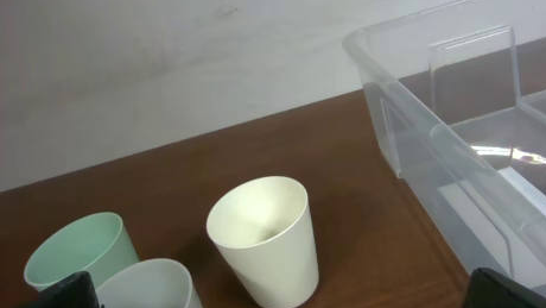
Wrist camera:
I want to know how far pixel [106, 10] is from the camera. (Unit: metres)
0.550
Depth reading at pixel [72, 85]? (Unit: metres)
0.597
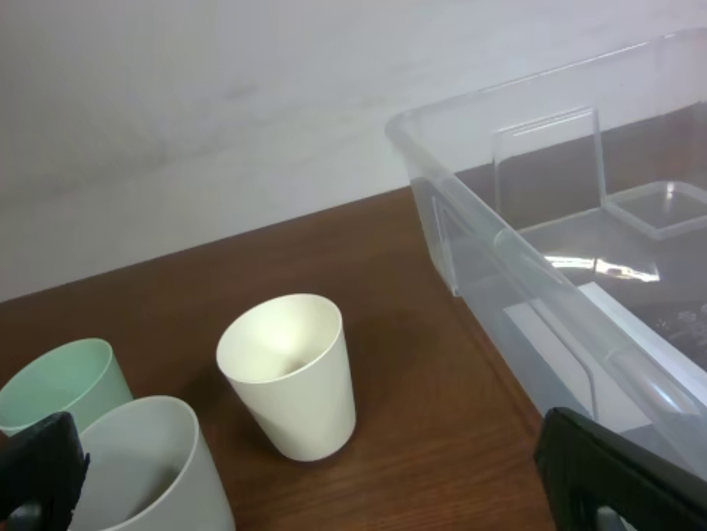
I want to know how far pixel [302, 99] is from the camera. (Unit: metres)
0.563
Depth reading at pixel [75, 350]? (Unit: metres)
0.317
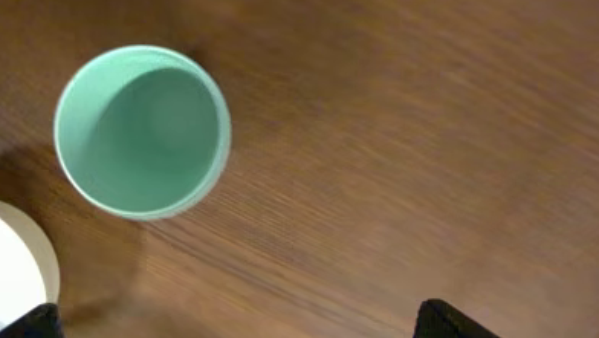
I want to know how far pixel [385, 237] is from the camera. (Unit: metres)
0.311
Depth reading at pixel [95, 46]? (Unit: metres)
0.286
